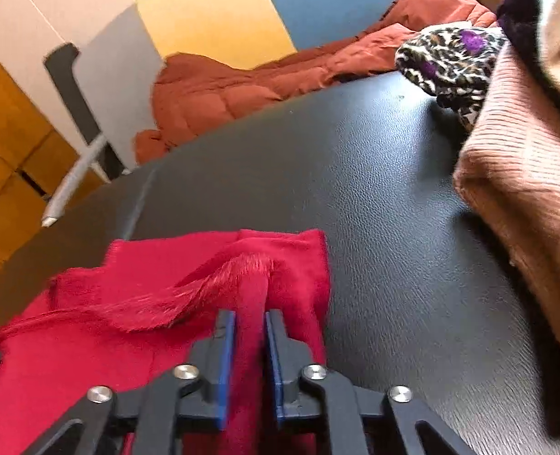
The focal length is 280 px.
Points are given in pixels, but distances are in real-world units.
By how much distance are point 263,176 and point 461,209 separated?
0.550 ft

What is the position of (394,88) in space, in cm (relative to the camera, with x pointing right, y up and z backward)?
(13.0, 15.3, -26.7)

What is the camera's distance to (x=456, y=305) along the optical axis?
0.123m

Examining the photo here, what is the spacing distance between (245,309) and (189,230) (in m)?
0.151

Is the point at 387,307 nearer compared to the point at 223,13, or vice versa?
the point at 387,307

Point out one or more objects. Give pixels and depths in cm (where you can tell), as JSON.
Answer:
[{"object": "pink ribbed knit", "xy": [536, 221]}, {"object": "table", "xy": [362, 197], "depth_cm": 19.2}, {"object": "rust-red quilted jacket", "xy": [248, 88], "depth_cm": 48.7}]

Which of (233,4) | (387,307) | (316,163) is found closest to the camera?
(387,307)

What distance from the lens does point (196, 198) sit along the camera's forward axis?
0.895ft

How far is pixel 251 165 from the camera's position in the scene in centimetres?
27.1

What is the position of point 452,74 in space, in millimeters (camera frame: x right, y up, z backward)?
(130, 113, -156)

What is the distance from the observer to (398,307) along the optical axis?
0.136 metres

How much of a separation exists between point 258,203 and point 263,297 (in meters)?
0.124

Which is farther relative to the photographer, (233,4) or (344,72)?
(233,4)

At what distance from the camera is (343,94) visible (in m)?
0.295

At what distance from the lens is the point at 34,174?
0.941m

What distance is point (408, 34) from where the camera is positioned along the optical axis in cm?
30.1

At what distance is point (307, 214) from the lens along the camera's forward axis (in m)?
0.202

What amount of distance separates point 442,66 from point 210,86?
0.522m
